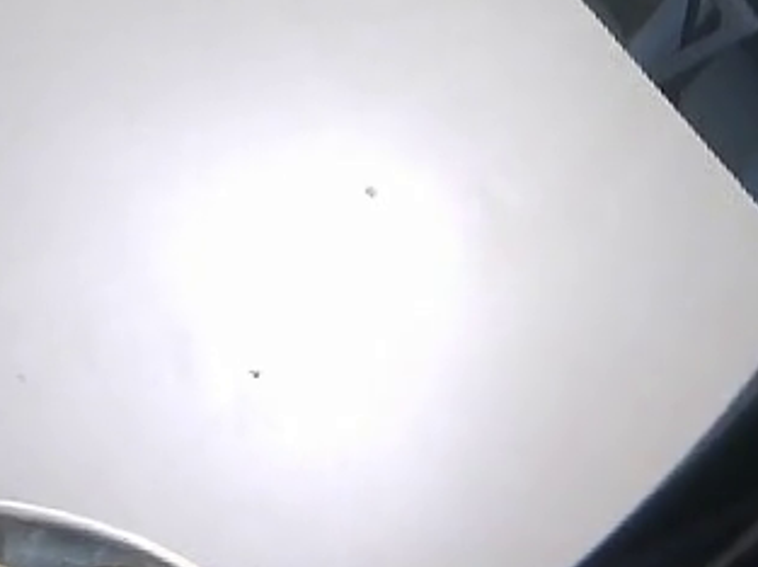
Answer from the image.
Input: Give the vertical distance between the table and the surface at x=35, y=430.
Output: Approx. 0.0 centimeters.
